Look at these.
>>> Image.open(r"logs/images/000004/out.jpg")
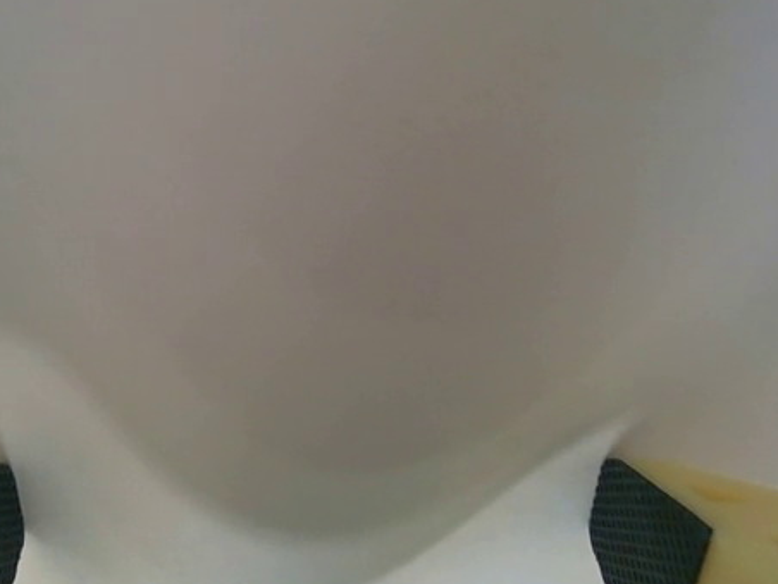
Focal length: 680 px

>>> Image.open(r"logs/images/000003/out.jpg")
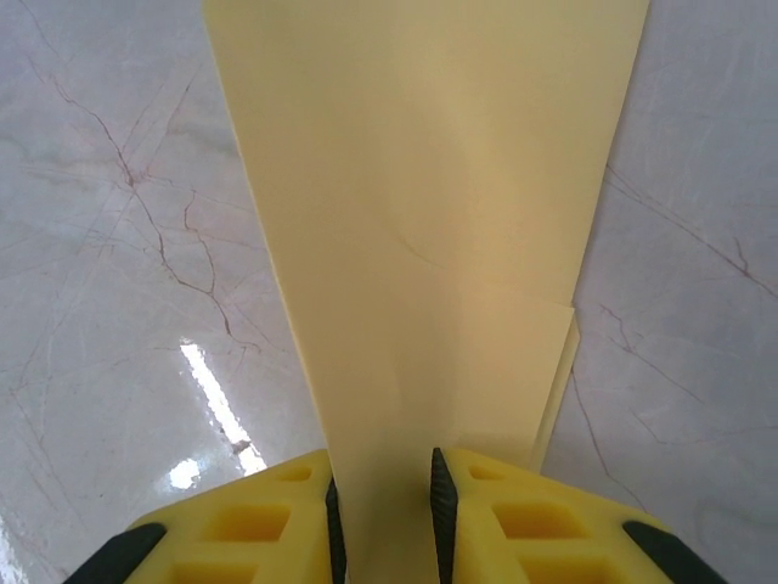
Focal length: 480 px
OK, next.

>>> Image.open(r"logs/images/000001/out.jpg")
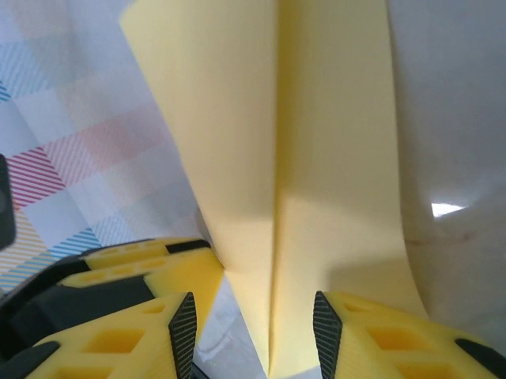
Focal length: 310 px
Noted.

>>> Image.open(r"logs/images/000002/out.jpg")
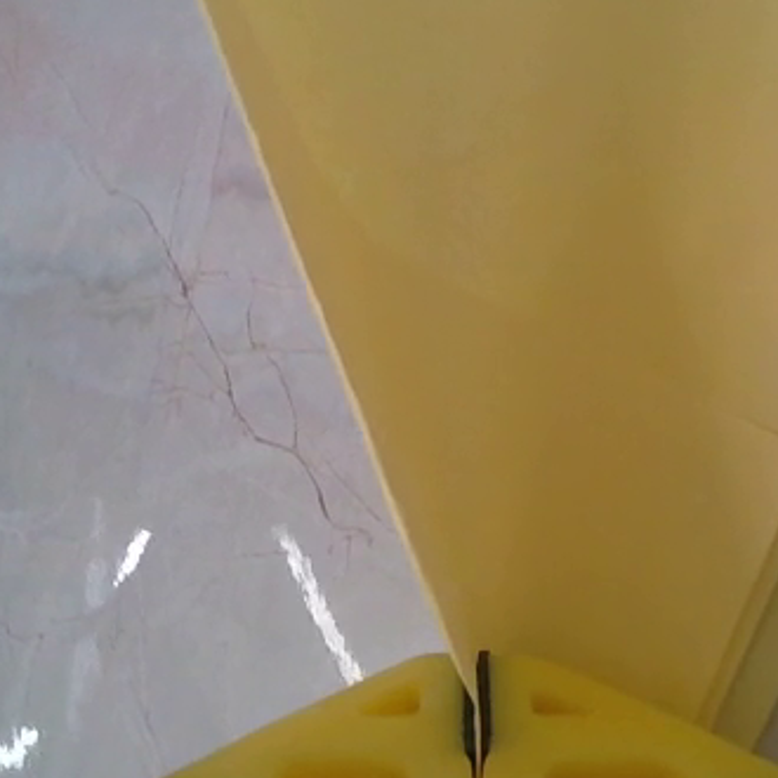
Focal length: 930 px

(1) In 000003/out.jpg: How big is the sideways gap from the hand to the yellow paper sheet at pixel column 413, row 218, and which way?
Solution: 0.005 metres right
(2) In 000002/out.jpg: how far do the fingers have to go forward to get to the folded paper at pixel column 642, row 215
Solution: 0.021 metres
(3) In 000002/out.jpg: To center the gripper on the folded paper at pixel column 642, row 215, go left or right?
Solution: right
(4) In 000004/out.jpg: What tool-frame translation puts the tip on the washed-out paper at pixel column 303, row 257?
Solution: 0.000 metres left, 0.037 metres up and 0.000 metres back
